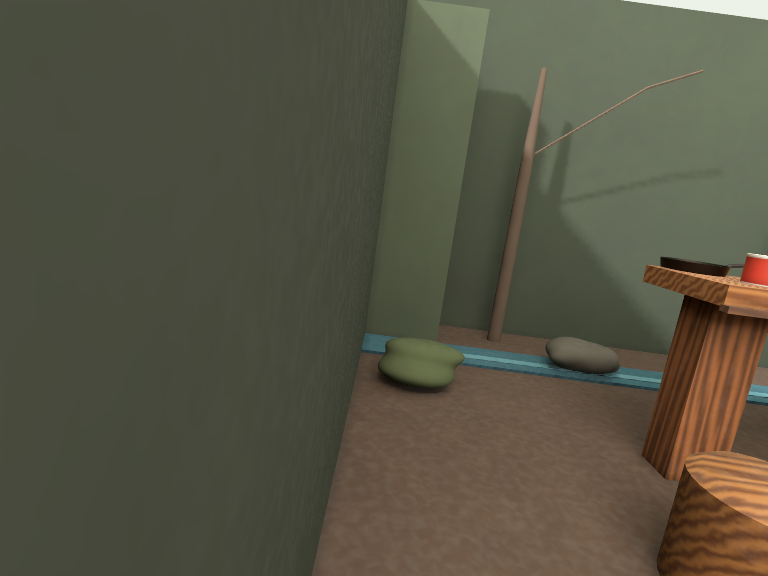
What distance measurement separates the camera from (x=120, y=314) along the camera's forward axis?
0.164 metres

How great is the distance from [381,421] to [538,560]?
0.966 metres

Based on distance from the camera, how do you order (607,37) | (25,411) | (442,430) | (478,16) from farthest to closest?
1. (607,37)
2. (478,16)
3. (442,430)
4. (25,411)

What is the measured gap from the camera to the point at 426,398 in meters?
2.571

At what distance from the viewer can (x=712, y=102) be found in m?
3.814

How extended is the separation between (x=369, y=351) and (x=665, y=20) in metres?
3.723

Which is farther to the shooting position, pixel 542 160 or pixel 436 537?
pixel 542 160

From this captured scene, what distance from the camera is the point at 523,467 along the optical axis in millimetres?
1988

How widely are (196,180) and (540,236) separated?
13.702 ft

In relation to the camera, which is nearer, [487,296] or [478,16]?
[478,16]

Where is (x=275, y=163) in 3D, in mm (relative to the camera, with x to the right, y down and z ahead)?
(-85, -97, 342)

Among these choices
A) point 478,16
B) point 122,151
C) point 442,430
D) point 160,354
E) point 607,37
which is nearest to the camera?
point 122,151

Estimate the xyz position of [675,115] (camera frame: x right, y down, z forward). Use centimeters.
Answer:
(255.9, -151.4, 384.1)

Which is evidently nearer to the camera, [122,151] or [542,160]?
[122,151]

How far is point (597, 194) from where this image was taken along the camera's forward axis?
13.071 feet

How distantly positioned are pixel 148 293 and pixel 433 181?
3372 mm

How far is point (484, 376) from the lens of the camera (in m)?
3.045

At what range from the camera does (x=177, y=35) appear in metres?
0.178

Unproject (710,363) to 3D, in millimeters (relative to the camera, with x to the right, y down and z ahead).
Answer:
(1443, 334, 1933)

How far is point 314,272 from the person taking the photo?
1.976 feet

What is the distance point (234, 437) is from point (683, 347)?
2283 millimetres

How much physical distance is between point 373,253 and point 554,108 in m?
2.224

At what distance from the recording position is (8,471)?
0.121 metres
